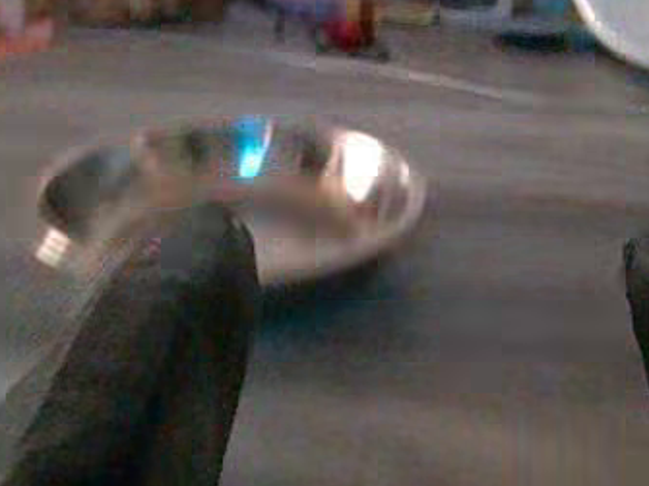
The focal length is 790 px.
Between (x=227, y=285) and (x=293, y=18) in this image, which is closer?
(x=227, y=285)

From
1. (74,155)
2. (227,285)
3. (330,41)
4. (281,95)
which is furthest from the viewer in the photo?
(330,41)

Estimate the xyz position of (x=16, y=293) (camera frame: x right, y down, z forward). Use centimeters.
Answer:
(-9.8, 1.6, 25.8)

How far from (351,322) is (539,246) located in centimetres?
9.1

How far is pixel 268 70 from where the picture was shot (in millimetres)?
503

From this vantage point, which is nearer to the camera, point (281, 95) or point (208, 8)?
point (281, 95)

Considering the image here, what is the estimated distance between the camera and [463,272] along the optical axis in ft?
0.897

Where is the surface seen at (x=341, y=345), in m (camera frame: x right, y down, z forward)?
(0.005, 0.030, 0.234)

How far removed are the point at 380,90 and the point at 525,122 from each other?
3.74 inches

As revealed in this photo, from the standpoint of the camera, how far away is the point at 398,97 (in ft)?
1.503

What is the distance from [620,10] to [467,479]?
1.277ft

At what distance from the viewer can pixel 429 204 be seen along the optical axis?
32.3 cm

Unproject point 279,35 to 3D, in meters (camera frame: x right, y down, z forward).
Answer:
(-0.033, -0.156, 0.582)

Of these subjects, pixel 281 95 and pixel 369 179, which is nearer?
pixel 369 179

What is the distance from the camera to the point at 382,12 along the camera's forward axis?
0.646m

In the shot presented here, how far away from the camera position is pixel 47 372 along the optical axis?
0.221 feet

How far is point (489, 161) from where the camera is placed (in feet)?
1.211

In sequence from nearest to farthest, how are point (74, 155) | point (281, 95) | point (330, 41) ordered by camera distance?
point (74, 155), point (281, 95), point (330, 41)

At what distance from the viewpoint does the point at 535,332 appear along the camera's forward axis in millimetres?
242

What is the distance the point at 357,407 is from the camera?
0.210 metres

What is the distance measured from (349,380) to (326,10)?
0.448m

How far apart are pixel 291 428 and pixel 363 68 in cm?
35.3

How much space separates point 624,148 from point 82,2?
0.406 metres
